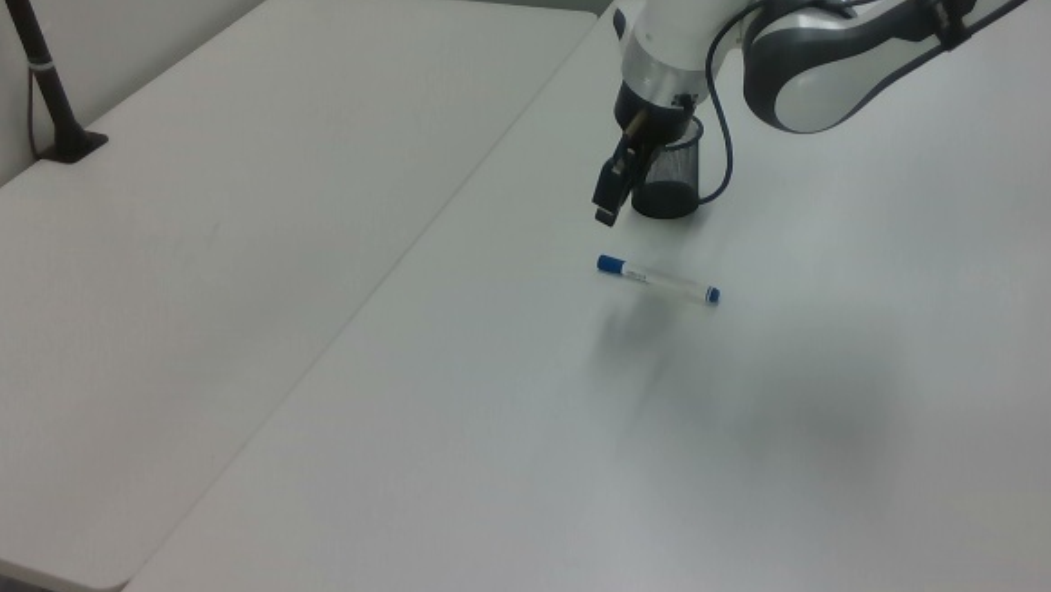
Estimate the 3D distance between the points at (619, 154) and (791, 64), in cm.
23.5
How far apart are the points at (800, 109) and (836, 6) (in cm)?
9.3
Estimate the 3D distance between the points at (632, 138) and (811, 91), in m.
0.22
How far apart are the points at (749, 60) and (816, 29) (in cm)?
6.1
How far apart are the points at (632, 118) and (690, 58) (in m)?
0.10
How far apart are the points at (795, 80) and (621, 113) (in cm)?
21.4
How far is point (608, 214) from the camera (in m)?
1.11
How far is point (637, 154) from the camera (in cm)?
104.9
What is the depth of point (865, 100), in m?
0.89
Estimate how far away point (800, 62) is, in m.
0.86
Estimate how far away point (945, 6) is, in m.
0.83
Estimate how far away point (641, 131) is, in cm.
102.9
